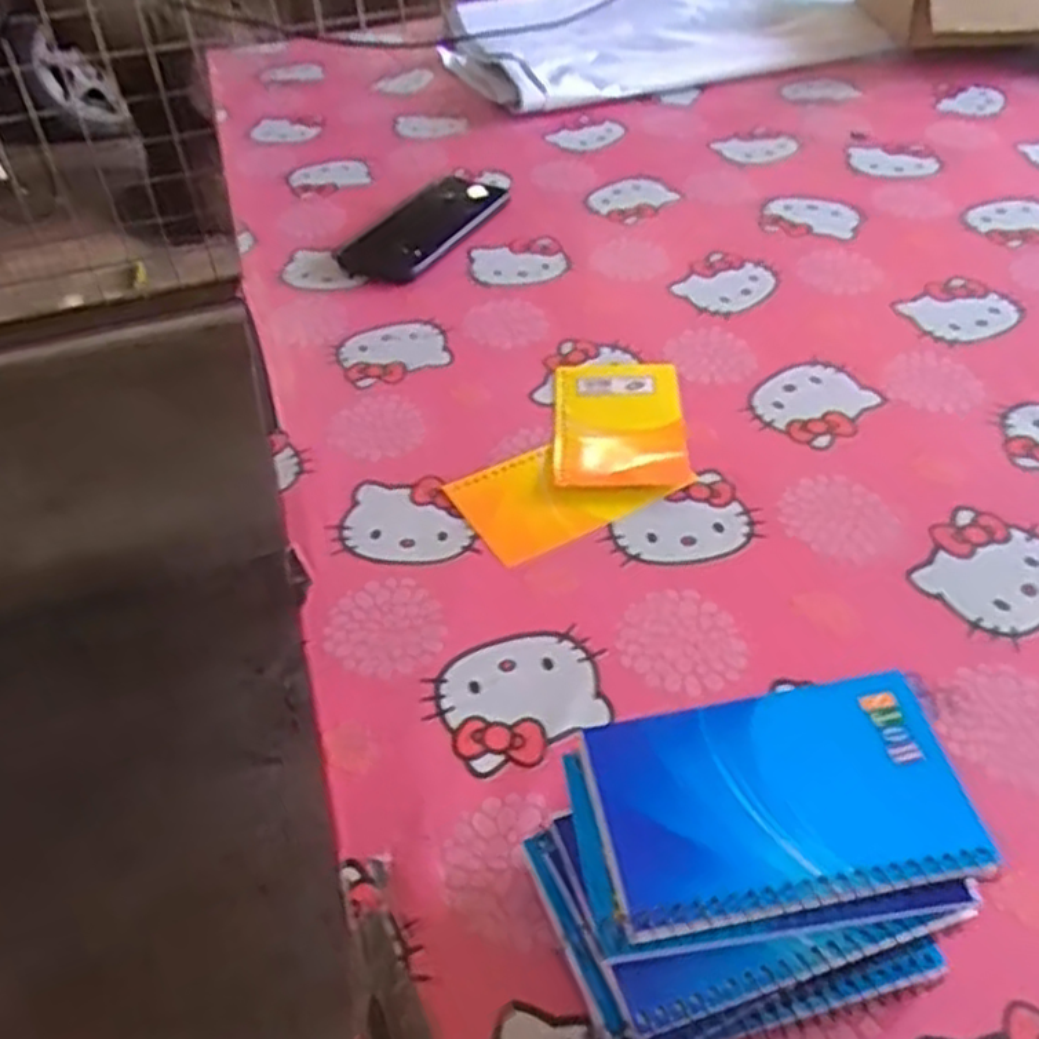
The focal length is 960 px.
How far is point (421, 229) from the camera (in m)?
0.81
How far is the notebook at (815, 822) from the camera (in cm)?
35.0
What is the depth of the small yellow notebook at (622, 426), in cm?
60.3
